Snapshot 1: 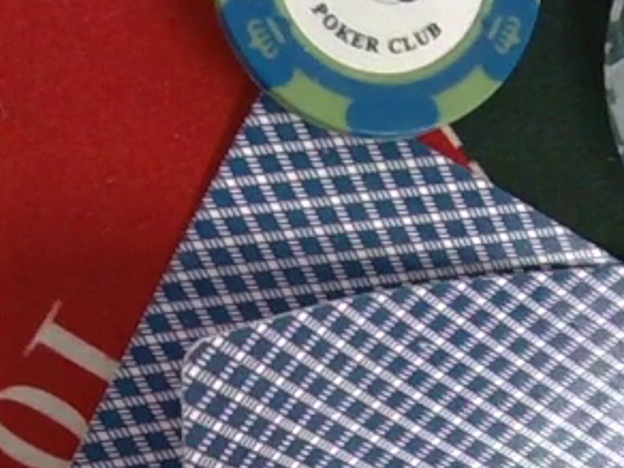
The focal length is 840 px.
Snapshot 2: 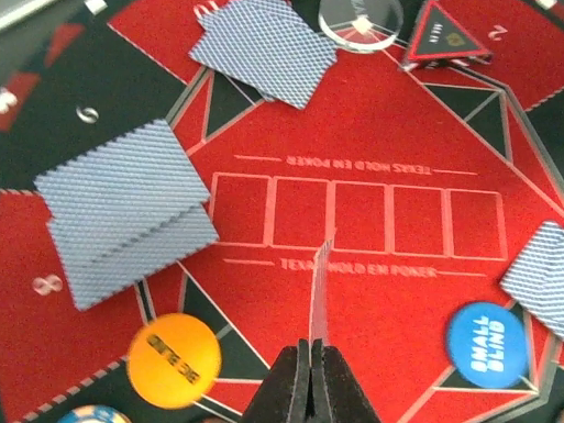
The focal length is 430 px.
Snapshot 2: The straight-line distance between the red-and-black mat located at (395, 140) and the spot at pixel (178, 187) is 14.3 centimeters.
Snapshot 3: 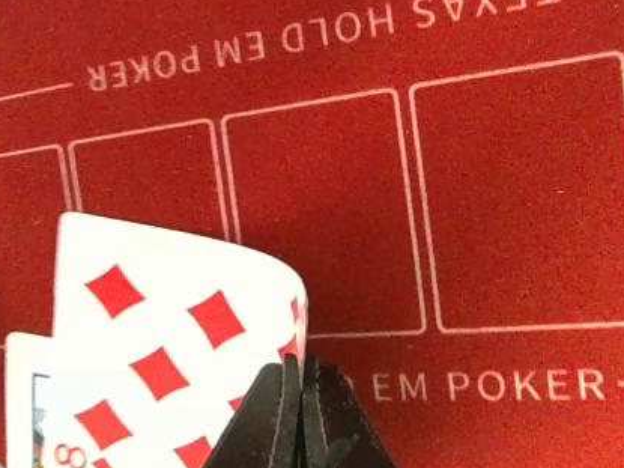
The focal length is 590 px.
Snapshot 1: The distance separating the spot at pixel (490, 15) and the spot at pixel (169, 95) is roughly 3.9 centimeters.
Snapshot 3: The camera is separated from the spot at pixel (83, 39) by 12.2 centimeters.
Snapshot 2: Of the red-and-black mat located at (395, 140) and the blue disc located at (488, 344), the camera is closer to the blue disc.
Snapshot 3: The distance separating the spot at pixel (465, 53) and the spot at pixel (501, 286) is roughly 4.1 centimeters.
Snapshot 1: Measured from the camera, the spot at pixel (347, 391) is 10.0 centimeters away.
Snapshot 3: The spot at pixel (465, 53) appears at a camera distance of 10.1 centimeters.
